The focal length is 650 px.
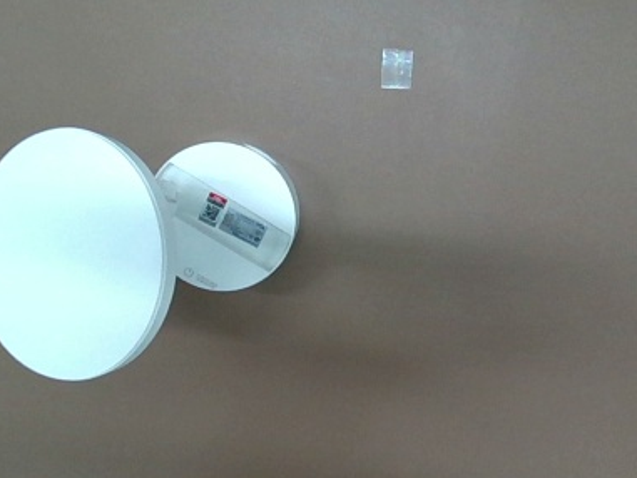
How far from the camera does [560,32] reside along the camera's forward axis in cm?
50.0

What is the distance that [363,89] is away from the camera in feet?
1.691

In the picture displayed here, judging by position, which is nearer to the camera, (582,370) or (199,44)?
(199,44)

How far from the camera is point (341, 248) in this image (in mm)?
540

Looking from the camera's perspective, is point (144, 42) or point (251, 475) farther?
point (251, 475)

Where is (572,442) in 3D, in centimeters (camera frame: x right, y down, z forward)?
(22.8, 18.2, 56.3)

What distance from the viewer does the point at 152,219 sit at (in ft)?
0.940

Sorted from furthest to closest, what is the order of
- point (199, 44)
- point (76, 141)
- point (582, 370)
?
point (582, 370) > point (199, 44) > point (76, 141)

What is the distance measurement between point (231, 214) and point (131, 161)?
22.5 cm

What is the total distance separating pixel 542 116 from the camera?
1.682 feet

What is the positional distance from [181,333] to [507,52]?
354mm

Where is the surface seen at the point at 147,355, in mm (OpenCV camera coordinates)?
(-148, 101, 567)

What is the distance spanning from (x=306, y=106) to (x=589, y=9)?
0.232 meters

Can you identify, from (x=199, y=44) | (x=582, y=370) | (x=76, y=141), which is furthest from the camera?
(x=582, y=370)

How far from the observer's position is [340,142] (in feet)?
1.720

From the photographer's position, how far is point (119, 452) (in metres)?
0.585

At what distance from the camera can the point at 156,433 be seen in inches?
22.85

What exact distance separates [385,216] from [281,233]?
0.087 meters

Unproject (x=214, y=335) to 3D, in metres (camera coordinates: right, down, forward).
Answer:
(-0.089, 0.083, 0.560)

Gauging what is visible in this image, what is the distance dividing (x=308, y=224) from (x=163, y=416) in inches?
8.57

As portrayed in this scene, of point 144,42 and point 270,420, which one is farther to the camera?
point 270,420

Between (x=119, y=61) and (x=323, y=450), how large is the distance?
1.216 ft

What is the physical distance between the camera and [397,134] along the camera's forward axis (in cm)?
52.1
